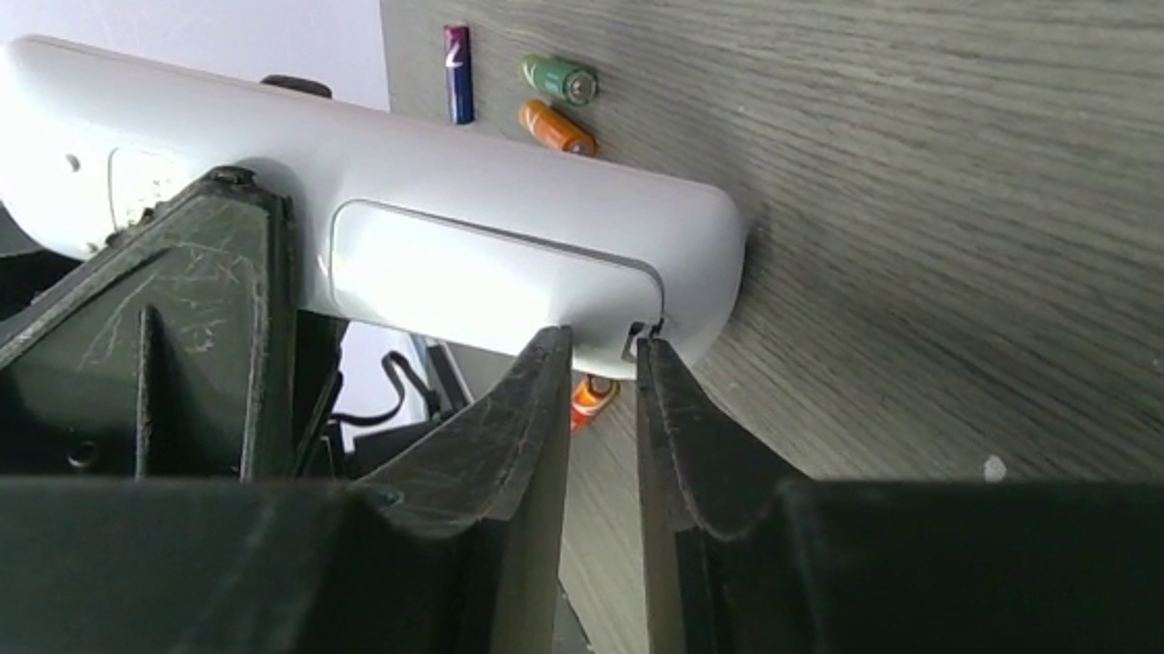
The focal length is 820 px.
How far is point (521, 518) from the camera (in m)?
0.072
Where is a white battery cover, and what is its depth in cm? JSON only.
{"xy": [480, 273], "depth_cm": 14.4}
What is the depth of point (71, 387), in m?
0.160
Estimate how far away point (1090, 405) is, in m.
0.092
